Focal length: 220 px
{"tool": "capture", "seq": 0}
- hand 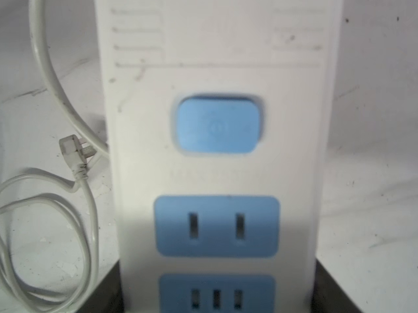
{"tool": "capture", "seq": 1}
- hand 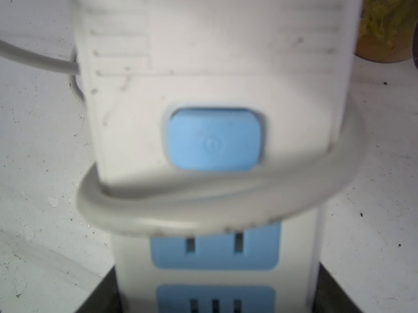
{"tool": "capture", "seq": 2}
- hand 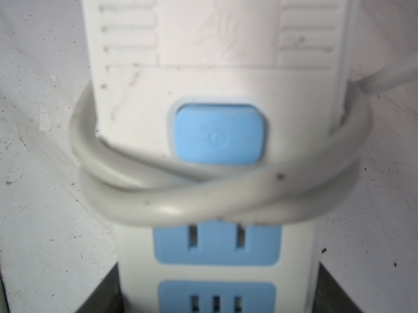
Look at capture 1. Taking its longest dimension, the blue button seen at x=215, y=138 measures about 0.9 inches.
